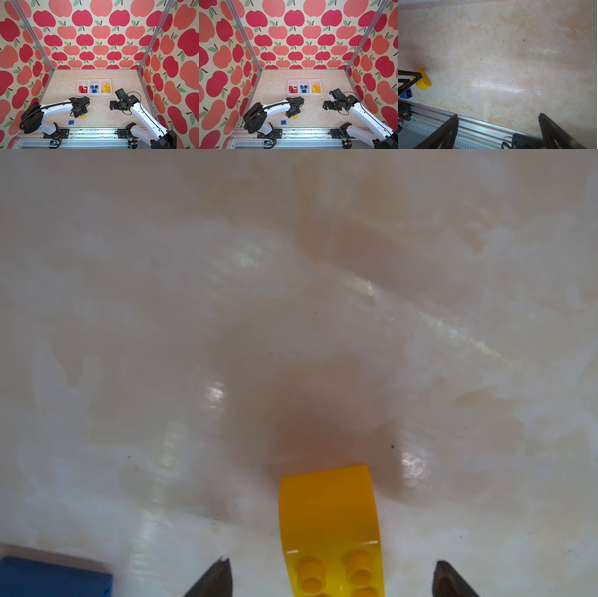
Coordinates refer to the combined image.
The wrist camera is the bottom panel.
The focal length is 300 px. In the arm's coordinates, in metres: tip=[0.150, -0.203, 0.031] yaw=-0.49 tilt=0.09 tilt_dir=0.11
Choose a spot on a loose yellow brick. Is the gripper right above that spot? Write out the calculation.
Loose yellow brick: pixel (333, 544)
Spot straight below the gripper: (327, 564)
Error right in the picture ~ 0.002 m
Error up in the picture ~ 0.008 m
Picture right, in the arm's axes = (cos(yaw), sin(yaw)) = (cos(-0.49), sin(-0.49)) = (0.882, -0.471)
Picture up, in the arm's axes = (-sin(yaw), cos(yaw)) = (0.471, 0.882)
Move = error right * picture right + error up * picture up = 0.002 * (0.882, -0.471) + 0.008 * (0.471, 0.882) = (0.006, 0.006) m
Goal = tip + move = (0.150, -0.203) + (0.006, 0.006) = (0.156, -0.197) m
Length of the move = sqrt(0.006**2 + 0.006**2) = 0.008 m
Lined up (within 0.02 m)? 0.008 < 0.02, so yes
